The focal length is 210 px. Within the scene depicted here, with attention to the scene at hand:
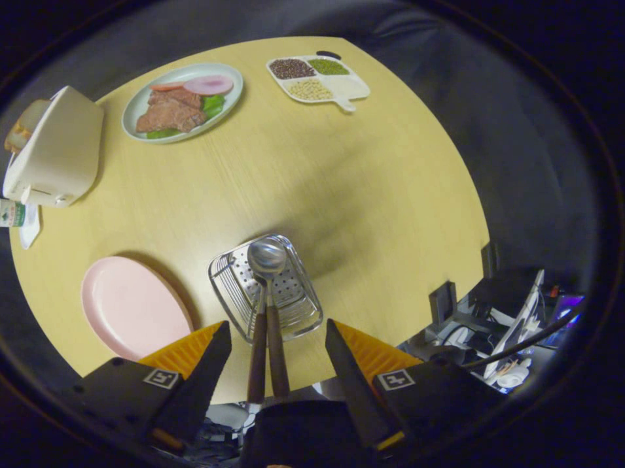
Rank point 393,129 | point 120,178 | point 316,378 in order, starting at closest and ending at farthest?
point 120,178 < point 316,378 < point 393,129

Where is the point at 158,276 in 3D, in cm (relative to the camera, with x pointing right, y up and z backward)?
(-19.7, -6.1, -21.8)

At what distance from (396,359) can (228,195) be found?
10.97 inches

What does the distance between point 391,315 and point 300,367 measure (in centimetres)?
17.2

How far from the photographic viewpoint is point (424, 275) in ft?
1.066

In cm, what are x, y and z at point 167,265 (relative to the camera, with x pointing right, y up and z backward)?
(-19.7, -4.9, -24.3)

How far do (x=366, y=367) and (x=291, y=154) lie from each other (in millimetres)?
301

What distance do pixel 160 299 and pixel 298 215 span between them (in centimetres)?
23.7

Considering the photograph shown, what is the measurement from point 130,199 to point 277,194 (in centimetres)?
22.6

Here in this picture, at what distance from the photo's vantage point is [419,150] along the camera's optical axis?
34.4 cm

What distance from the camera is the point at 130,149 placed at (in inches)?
8.88

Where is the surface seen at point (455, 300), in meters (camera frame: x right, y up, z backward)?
(0.269, -0.134, -0.314)

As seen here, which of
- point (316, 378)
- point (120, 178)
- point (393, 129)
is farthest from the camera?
point (393, 129)

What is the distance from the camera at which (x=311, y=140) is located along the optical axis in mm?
302

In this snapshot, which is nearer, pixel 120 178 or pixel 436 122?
pixel 120 178

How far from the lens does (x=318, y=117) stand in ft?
1.009

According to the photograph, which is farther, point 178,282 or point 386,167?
point 386,167

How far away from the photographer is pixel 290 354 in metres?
0.272

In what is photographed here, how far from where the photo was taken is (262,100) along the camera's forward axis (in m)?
0.287

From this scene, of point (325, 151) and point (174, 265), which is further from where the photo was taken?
point (325, 151)

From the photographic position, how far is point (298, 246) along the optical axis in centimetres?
28.4

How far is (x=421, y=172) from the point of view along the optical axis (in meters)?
0.339

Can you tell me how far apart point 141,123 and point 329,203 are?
0.336m
